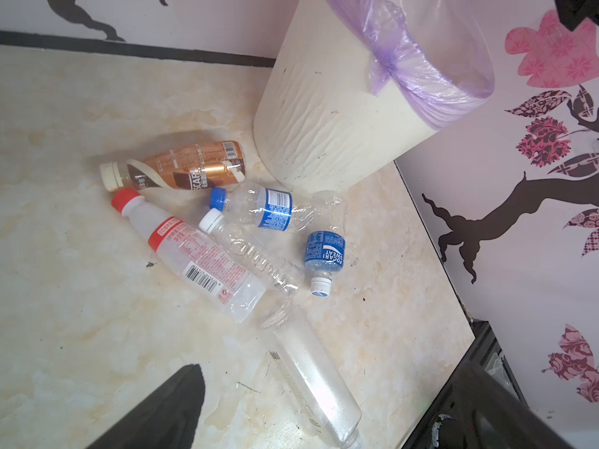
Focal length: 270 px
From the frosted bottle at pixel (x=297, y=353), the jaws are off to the right as seen in the photo.
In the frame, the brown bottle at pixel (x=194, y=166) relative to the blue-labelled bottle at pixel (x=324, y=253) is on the left.
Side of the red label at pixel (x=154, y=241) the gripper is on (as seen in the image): right
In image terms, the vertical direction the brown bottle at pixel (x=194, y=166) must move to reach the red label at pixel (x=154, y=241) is down.
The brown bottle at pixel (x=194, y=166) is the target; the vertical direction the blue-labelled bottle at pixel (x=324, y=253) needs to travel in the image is up.
